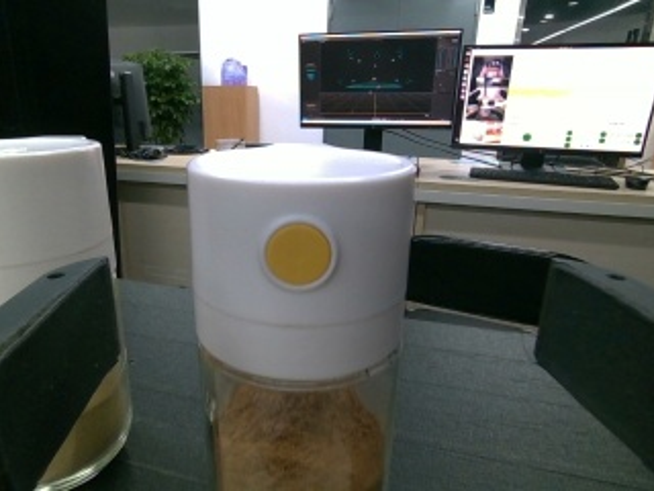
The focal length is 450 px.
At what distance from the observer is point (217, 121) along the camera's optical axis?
435.9cm

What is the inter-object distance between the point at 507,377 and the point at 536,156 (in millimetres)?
1615

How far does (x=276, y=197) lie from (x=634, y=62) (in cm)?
178.2

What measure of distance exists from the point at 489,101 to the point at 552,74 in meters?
0.202

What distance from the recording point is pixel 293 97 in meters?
4.380

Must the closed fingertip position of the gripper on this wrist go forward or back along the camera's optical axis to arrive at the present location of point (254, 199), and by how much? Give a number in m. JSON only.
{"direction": "back", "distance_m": 0.022}

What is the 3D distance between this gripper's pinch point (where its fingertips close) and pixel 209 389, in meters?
0.046

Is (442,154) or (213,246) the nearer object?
(213,246)

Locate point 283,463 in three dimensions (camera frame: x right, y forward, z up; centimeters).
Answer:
(-1.2, 11.5, -5.7)

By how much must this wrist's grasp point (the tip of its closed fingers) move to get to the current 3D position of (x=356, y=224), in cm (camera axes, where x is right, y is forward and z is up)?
(0.8, -1.8, 1.1)

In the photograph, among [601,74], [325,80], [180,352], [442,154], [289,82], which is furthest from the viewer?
[289,82]

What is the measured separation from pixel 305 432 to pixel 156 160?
5.945 ft

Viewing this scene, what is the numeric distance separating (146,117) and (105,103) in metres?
0.806

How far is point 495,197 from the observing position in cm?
141.1

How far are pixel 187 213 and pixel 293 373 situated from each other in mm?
1627

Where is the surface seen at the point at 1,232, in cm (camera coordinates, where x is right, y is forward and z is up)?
(-9.4, 11.9, 0.4)

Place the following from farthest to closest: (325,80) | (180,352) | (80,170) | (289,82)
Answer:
(289,82) → (325,80) → (180,352) → (80,170)

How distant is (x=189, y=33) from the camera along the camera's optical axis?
458.2cm

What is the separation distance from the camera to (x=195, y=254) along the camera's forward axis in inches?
4.19

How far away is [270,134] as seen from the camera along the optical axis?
14.894ft

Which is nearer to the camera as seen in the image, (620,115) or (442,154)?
(620,115)

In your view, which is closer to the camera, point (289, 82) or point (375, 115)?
point (375, 115)

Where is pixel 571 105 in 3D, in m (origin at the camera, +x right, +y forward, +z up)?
(0.805, 1.545, 0.465)

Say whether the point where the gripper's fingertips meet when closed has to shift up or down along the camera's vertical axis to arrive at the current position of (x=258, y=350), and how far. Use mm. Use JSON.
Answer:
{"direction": "down", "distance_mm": 18}

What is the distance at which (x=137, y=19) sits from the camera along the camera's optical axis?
15.294ft

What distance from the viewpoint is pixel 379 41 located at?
1.650m

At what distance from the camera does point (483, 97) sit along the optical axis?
159.4 cm
